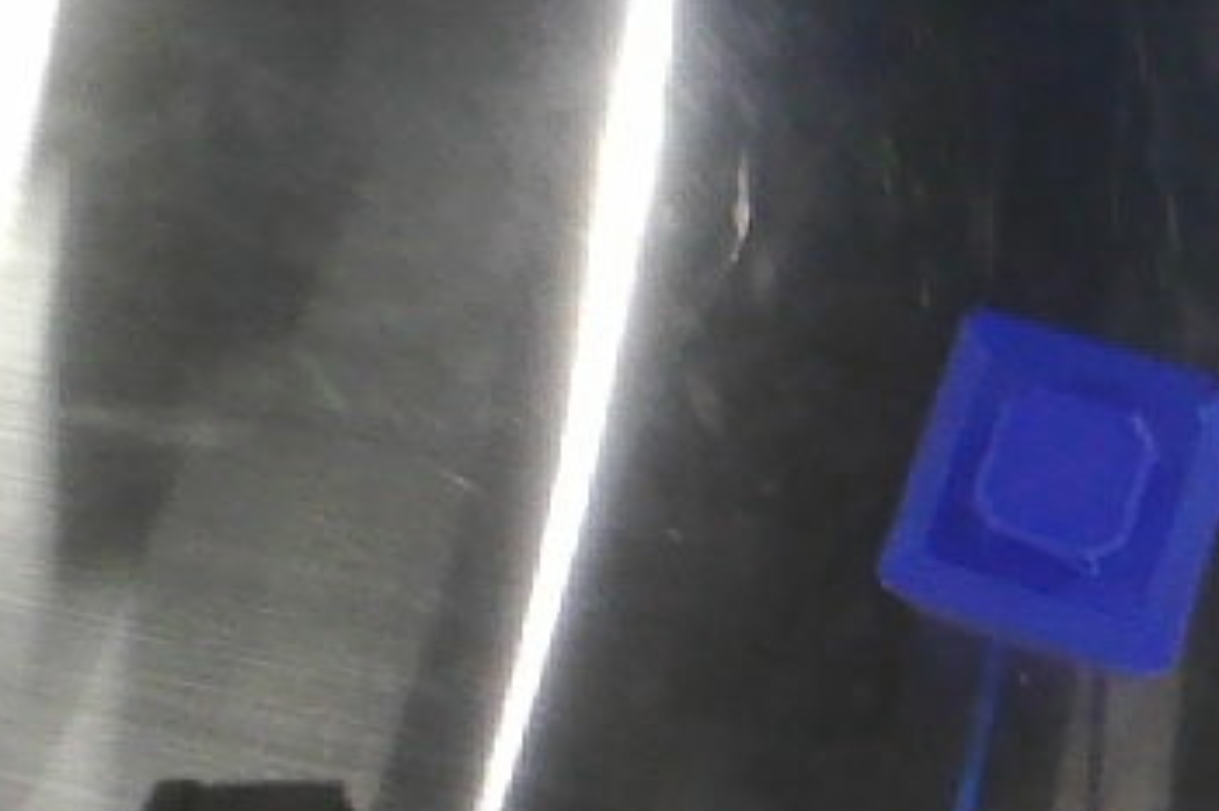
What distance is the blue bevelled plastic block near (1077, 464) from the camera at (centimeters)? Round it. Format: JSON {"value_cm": 25}
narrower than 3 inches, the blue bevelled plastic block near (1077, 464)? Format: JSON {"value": true}
